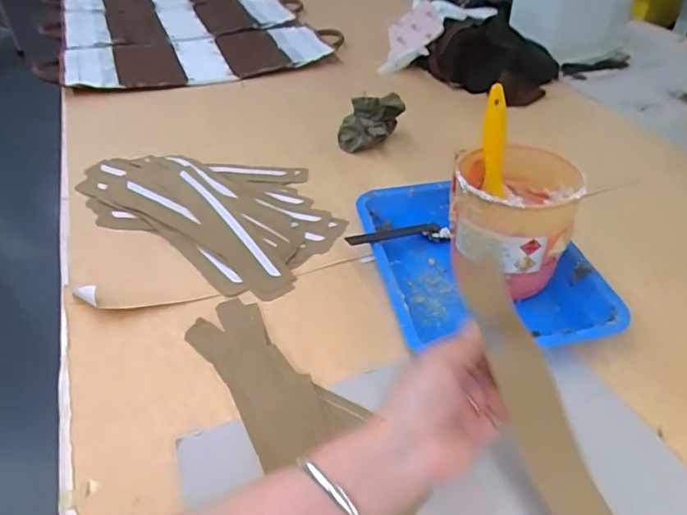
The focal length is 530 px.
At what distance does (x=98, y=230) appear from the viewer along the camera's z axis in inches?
26.00

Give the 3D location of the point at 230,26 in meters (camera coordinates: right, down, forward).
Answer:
(-0.253, -0.515, 1.184)

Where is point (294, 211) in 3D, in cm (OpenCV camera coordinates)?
(-6.3, -5.9, 68.0)

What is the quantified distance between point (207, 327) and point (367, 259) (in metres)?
0.191

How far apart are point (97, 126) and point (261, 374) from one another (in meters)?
0.775

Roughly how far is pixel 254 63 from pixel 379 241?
633 mm

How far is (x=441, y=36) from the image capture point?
0.976m

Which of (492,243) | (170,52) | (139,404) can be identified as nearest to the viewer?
(139,404)

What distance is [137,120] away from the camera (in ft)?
3.293

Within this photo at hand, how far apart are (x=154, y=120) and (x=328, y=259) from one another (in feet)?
1.916

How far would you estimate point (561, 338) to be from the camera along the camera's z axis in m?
0.500

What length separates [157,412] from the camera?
45.6 centimetres

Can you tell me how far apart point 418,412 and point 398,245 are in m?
0.309

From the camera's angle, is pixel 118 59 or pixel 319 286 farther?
pixel 118 59

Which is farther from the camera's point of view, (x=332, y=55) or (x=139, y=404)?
(x=332, y=55)

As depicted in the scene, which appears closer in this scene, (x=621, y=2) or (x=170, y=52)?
(x=621, y=2)

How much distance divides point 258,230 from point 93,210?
0.233m

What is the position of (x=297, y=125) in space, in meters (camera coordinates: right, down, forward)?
(-0.095, -0.272, 1.094)

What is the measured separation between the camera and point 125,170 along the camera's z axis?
2.429 feet

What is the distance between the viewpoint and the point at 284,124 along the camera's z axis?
108.6 centimetres

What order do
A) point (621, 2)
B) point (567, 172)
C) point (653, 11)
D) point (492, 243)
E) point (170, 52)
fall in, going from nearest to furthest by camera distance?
point (492, 243) < point (567, 172) < point (621, 2) < point (170, 52) < point (653, 11)

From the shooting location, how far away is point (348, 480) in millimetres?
309

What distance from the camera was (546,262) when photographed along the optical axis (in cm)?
52.4
